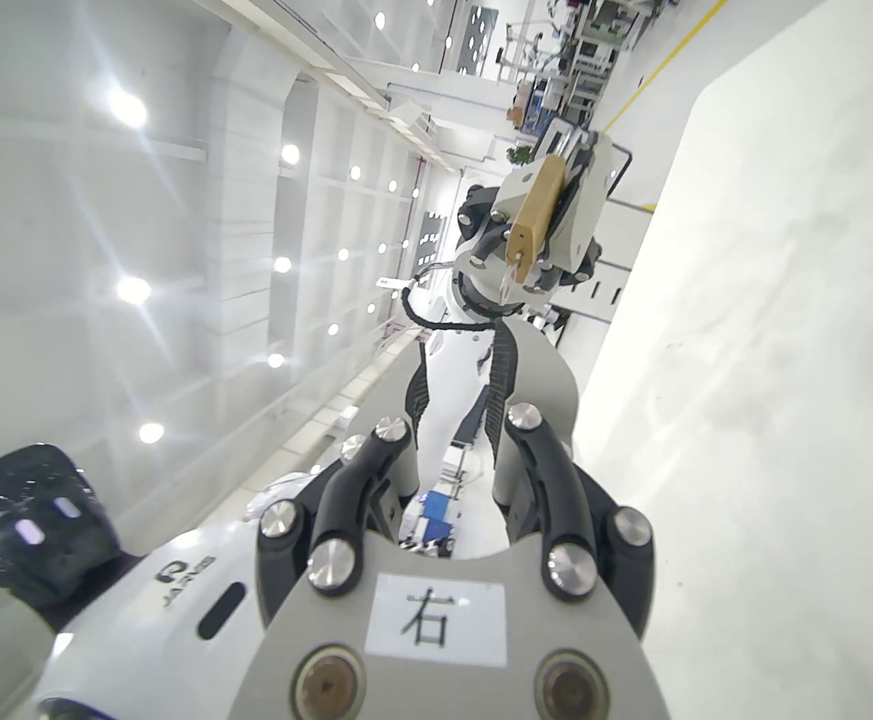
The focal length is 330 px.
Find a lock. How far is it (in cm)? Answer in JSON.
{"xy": [533, 208], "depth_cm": 13.1}
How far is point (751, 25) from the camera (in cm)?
156.9
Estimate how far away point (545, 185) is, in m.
0.130
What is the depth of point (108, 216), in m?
3.050
